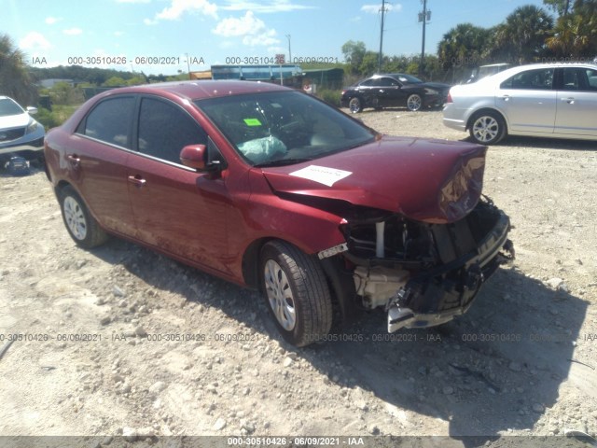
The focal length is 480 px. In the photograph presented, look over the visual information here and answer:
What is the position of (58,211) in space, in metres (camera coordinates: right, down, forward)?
(-3.42, -0.18, 6.89)

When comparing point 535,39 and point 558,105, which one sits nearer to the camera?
point 558,105

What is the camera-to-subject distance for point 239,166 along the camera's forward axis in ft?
11.0

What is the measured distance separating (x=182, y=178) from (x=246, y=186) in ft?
2.21

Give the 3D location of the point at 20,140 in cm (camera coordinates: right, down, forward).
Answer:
(-608, -183, 1061)

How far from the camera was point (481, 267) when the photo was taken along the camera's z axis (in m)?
3.15

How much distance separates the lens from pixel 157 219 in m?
4.03

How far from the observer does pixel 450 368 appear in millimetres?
3109

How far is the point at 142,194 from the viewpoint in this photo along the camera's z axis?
4.07 metres

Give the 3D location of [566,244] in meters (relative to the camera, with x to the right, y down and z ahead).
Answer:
(2.58, 0.19, 4.65)

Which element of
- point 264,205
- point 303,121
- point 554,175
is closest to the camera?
point 264,205

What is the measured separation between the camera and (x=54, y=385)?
10.5 ft

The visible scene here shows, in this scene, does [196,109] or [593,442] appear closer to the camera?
[593,442]

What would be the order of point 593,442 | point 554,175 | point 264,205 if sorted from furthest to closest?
point 554,175, point 264,205, point 593,442

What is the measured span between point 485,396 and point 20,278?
4.35m

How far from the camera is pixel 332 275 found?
297 cm

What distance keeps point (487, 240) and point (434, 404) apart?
1135 mm

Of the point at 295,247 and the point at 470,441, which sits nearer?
the point at 470,441

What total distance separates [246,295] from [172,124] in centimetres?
152

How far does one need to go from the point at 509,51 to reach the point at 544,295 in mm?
36883

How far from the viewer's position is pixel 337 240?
278 centimetres

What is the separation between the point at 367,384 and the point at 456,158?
1.54m

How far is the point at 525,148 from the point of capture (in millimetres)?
9055
